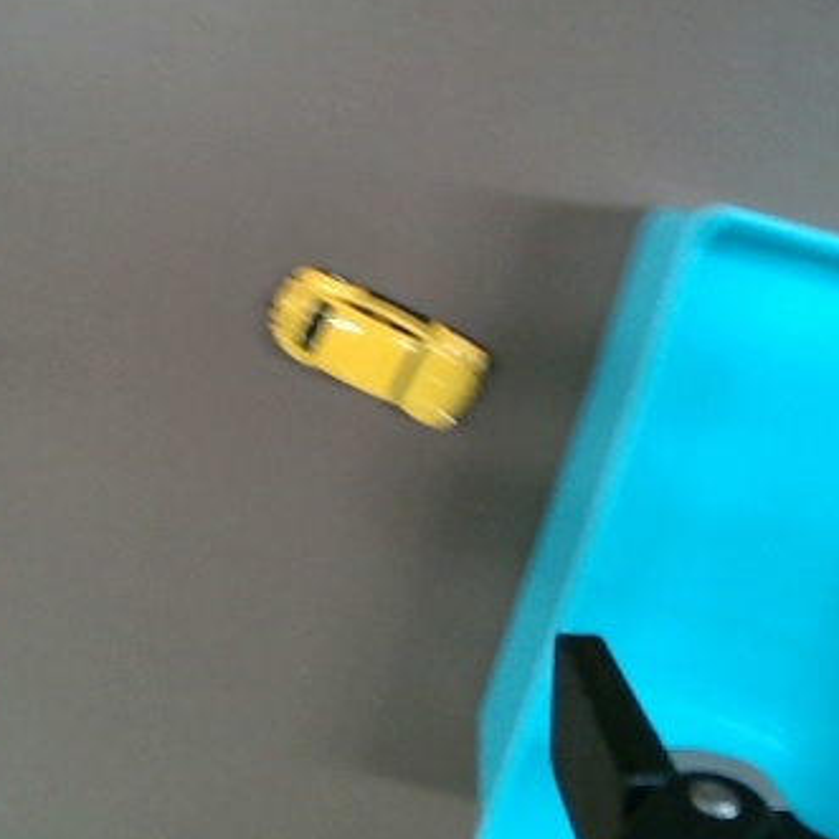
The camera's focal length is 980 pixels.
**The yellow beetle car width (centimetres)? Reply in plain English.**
About 4.6cm, judging by the image.

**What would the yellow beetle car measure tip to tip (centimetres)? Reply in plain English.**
Looks like 11.1cm.

